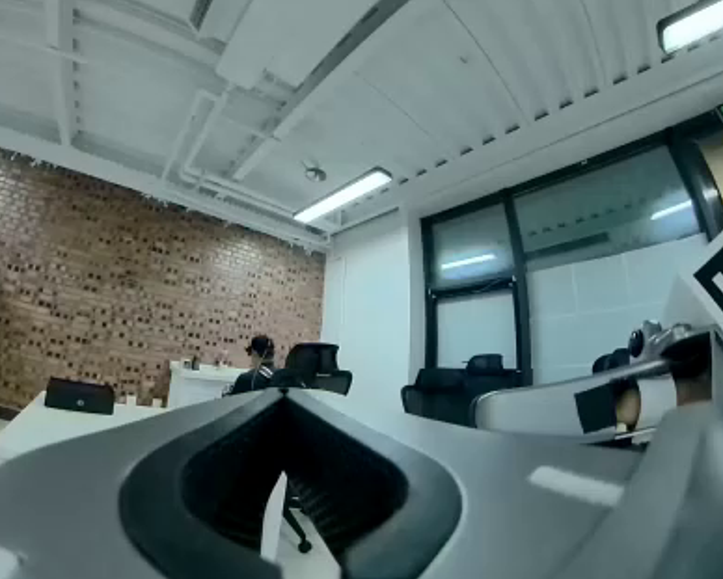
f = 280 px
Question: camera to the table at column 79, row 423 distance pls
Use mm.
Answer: 522

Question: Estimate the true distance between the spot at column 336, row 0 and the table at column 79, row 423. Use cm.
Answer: 196.1

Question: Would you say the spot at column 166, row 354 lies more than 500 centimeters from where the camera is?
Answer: no

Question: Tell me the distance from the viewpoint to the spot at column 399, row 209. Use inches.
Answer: 122.2

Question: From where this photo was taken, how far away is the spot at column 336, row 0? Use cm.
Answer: 92.0

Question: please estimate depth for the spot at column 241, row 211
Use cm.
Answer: 286.4

